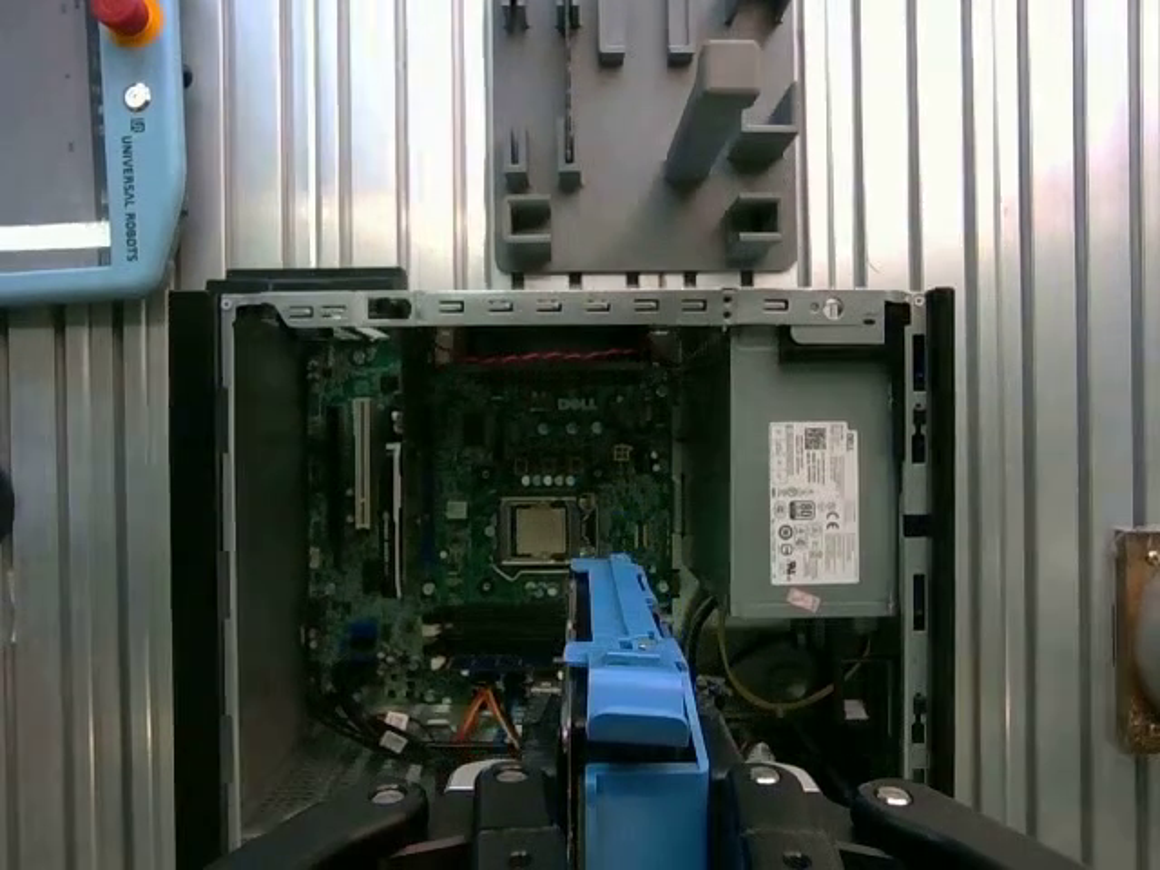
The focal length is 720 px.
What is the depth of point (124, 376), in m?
0.492
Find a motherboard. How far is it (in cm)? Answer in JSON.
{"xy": [526, 490], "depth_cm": 47.7}
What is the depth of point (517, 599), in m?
0.479
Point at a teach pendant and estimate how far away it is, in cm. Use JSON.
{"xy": [73, 145], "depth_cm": 45.6}
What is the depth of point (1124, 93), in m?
0.500
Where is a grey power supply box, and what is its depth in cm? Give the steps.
Position in the image: (816, 501)
Edge pixels: (804, 330), (810, 615)
Span in the image = √((810 - 804)² + (615 - 330)²) = 285 px
Actual span ≈ 13.5 cm
Depth = focal length · actual span / span in the image = 720 · 13.5 / 285 = 34.1 cm
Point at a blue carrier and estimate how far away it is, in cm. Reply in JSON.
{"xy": [626, 696], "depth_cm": 13.0}
